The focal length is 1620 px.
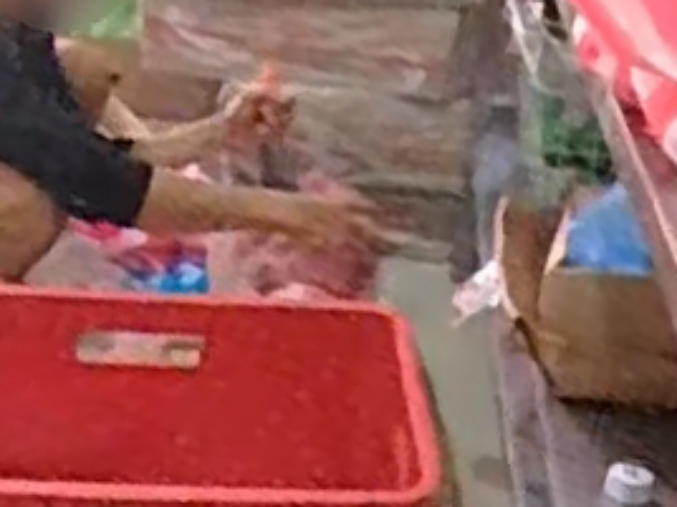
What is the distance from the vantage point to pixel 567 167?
101.46 inches

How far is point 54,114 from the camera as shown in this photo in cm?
241.5

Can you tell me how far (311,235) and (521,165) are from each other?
426mm

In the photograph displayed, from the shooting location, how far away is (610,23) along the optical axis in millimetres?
1187

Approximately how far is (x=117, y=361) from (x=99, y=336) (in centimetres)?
3.1

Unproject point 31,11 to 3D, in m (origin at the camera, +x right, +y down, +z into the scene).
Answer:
(-0.424, -0.334, 2.314)

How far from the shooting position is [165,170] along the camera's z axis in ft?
9.47

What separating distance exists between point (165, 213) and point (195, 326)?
50.38 inches

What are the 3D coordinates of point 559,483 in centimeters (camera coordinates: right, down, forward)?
(25.4, 26.4, 184.6)

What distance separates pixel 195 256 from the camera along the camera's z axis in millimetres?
2908

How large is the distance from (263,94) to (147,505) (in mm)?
1333

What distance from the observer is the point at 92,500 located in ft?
4.55

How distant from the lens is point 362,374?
1.71 metres

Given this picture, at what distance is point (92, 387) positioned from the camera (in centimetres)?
168.9

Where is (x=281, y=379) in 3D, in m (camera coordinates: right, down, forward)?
(-0.060, 0.134, 1.728)

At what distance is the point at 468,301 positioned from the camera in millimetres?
2245

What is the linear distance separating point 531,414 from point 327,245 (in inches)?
22.66
